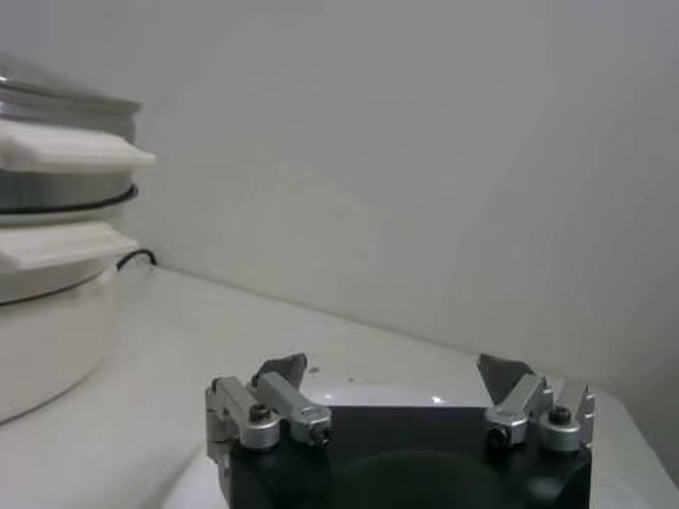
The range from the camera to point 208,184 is 0.615 meters.
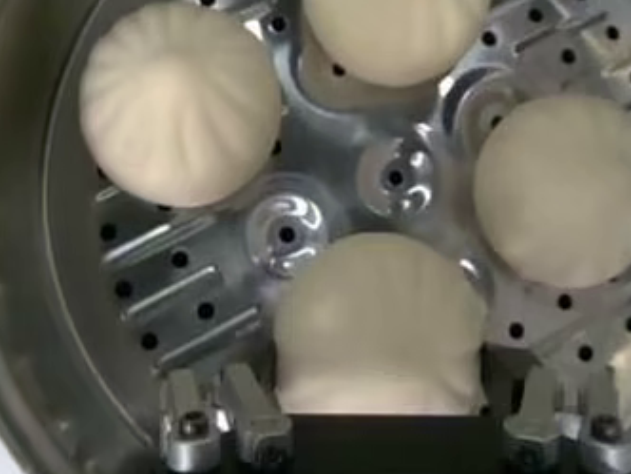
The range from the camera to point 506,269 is 0.256 meters.
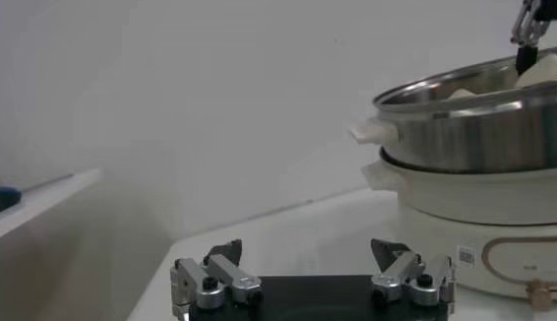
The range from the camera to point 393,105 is 0.352 meters.
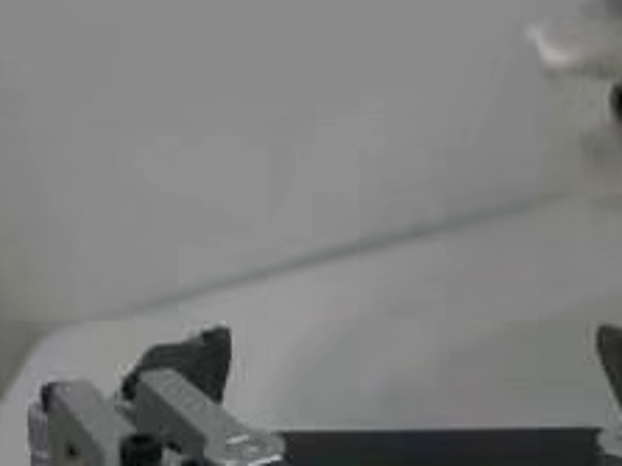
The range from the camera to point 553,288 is 0.592 meters.
